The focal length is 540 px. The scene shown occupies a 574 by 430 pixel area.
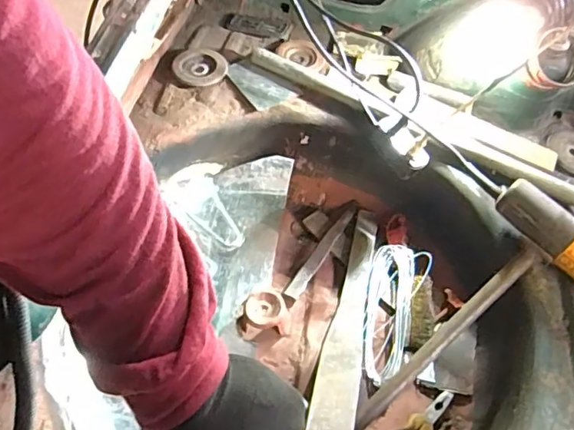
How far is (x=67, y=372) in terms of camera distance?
704mm

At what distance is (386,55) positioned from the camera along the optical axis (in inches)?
36.30

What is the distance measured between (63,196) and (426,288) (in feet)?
2.132

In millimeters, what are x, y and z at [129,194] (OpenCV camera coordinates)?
(-83, -11, 287)

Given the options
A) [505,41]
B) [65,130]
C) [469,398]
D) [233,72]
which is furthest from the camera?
[233,72]

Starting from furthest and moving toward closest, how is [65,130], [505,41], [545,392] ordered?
[505,41] → [545,392] → [65,130]

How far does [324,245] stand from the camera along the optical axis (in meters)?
0.876

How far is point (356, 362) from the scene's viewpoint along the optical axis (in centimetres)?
74.7

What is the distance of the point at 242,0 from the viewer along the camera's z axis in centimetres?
99.0

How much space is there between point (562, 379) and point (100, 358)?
55.2 centimetres

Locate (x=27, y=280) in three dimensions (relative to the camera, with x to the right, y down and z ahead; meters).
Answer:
(-0.140, 0.035, 0.296)

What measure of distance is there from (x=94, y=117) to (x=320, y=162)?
2.226 feet

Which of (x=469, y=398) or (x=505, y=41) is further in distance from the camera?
(x=505, y=41)

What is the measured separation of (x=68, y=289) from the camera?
0.290m

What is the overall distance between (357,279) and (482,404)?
0.811 feet

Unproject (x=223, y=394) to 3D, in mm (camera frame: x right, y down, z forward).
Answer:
(-41, 118, 356)

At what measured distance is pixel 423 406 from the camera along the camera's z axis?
741 millimetres

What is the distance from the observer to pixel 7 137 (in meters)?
0.237

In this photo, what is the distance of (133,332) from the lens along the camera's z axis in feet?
0.989

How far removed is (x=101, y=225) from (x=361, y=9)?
0.792 metres

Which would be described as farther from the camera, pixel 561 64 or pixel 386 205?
pixel 386 205
